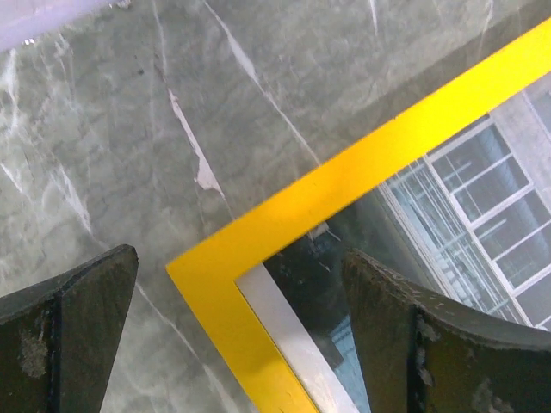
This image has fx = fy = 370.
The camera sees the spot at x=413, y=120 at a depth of 16.4 centimetres.
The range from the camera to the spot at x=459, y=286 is 17.3 centimetres.
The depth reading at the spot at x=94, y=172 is 16.2 centimetres.
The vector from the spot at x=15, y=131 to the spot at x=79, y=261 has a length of 6.5 centimetres.
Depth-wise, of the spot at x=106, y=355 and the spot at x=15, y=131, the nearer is the spot at x=106, y=355.
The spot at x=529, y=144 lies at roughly 18.1 centimetres from the camera.
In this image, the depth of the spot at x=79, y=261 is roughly 15.9 centimetres.
